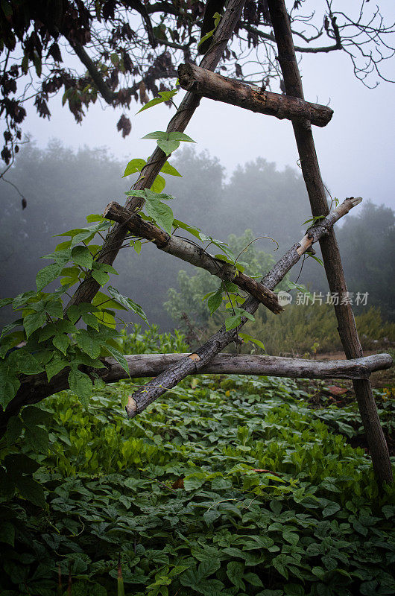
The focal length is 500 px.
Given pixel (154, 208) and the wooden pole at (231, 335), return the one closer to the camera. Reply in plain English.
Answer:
From the camera's viewpoint, the closer of pixel (154, 208) and the wooden pole at (231, 335) is pixel (154, 208).
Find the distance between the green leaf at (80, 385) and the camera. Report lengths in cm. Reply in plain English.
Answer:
The distance from the camera to the green leaf at (80, 385) is 110.7 cm.
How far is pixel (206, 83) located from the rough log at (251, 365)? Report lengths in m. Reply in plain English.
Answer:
The 3D distance between pixel (206, 83) and the rough log at (251, 365) comes to 0.771 m.
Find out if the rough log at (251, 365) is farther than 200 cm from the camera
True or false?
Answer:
False.
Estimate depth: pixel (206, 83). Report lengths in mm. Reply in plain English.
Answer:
Pixel (206, 83) has a depth from the camera of 1214 mm.
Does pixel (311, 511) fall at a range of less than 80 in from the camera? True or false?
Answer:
True.
